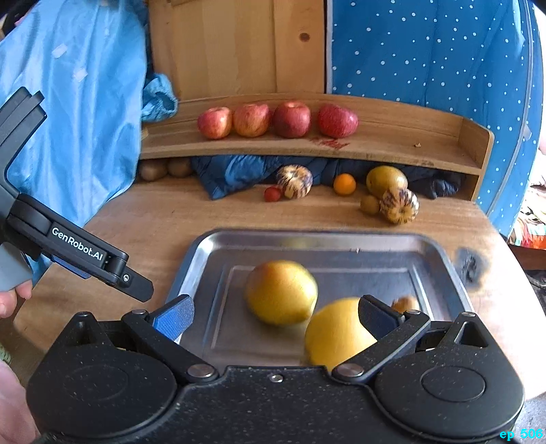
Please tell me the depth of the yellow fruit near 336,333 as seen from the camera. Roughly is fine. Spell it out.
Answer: sixteen centimetres
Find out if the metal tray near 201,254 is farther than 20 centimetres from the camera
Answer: yep
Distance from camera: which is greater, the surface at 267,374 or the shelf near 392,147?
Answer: the shelf near 392,147
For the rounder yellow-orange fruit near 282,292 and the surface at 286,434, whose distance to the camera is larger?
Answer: the rounder yellow-orange fruit near 282,292
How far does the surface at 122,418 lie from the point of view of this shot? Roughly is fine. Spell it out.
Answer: three centimetres
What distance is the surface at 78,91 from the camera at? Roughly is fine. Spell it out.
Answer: twenty-seven centimetres
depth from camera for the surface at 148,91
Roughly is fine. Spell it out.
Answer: thirty-eight centimetres
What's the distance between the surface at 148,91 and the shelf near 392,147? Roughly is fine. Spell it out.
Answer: forty-six centimetres
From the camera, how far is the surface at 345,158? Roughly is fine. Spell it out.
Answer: thirty-nine centimetres
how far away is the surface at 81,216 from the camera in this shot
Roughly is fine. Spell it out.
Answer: thirty-five centimetres
